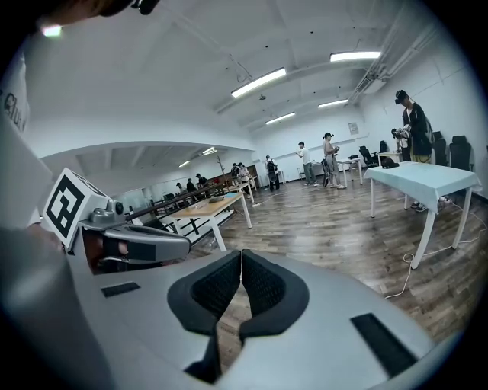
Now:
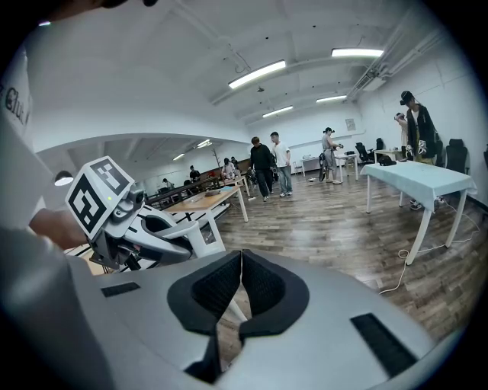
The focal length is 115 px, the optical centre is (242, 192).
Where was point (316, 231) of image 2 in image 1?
[319, 236]
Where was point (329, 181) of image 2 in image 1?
[333, 186]
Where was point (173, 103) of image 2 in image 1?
[178, 112]
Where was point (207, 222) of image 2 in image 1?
[210, 228]
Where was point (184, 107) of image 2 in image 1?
[189, 115]
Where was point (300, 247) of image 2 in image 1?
[303, 253]
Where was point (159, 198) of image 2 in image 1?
[165, 204]
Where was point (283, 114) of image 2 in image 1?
[286, 121]
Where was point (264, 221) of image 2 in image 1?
[268, 227]
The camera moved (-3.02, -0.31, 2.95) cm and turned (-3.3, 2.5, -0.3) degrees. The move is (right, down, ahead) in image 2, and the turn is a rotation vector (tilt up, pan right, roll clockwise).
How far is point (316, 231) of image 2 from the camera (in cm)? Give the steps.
Match in image 1: (319, 236)
Lens distortion: too large to triangulate
Depth by eye ~ 140.5 cm
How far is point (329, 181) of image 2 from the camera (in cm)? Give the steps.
Match in image 1: (333, 186)
Lens distortion: too large to triangulate
Depth by eye ~ 310.7 cm
